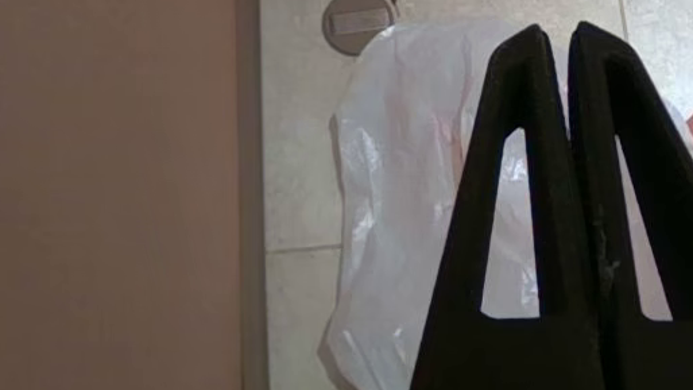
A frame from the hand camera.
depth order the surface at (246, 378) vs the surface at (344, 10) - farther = The surface at (344, 10)
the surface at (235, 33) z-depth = 66.5 cm
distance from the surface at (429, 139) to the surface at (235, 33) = 16.6 cm
